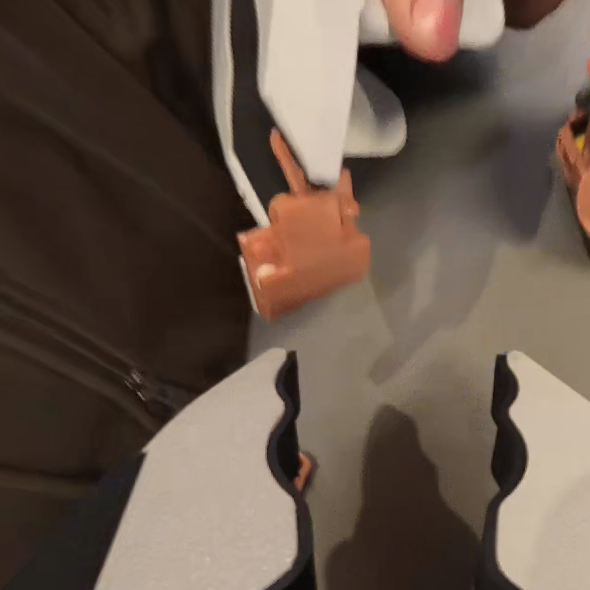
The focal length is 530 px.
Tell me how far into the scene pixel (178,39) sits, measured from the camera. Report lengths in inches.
around 13.8 inches
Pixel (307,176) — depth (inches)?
around 4.7 inches
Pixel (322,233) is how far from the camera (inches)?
around 5.3 inches
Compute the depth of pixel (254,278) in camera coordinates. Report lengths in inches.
around 5.5 inches
